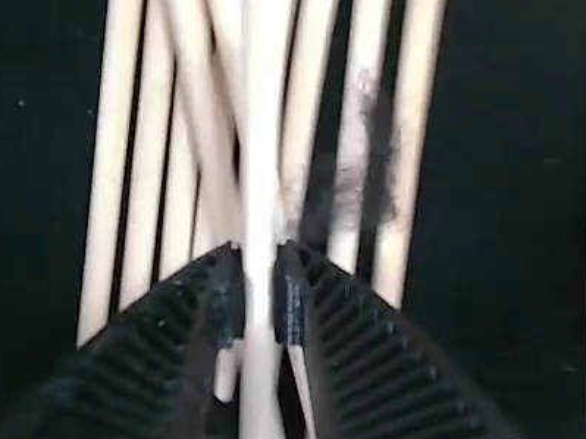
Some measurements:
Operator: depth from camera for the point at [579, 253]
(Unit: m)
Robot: Around 0.141m.
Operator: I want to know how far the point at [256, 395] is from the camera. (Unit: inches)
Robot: Around 5.4in.
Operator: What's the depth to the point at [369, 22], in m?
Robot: About 0.122m from the camera.
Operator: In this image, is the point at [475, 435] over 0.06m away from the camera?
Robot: Yes
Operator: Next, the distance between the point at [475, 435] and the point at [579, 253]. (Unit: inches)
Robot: It's about 2.6in.
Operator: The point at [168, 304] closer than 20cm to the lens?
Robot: Yes
